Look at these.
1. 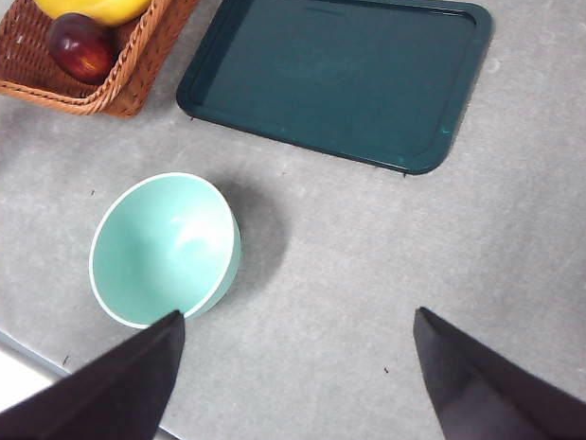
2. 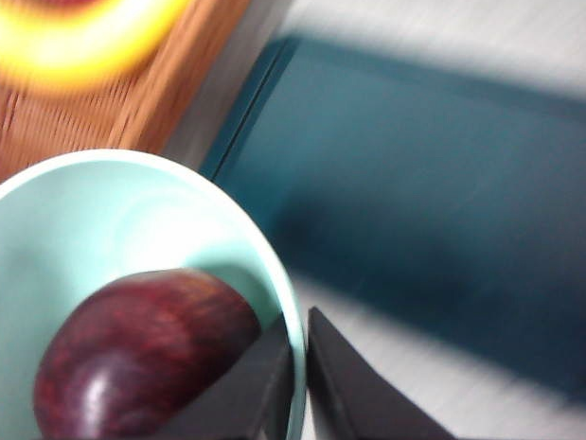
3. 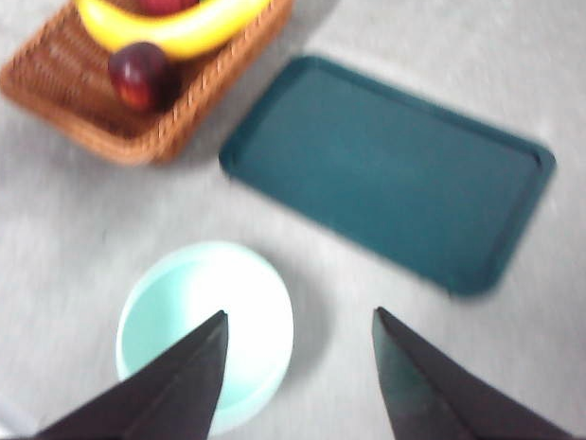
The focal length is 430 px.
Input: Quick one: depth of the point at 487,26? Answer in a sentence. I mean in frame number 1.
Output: From the look of it, the point at 487,26 is 35.7 centimetres from the camera.
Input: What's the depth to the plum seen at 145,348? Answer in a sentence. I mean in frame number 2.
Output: The depth at the plum seen at 145,348 is 10.4 centimetres.
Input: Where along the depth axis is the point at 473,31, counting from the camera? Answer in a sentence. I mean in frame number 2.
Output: The point at 473,31 appears at a camera distance of 26.8 centimetres.
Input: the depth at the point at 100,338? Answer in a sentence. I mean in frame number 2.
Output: The distance between the lens and the point at 100,338 is 10.5 centimetres.
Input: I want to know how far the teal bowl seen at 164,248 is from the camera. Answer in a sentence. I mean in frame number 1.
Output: Seen from the camera, the teal bowl seen at 164,248 lies at a depth of 37.9 centimetres.
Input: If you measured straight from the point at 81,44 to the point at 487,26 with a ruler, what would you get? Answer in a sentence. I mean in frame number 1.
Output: From the point at 81,44 to the point at 487,26 it is 36.7 centimetres.
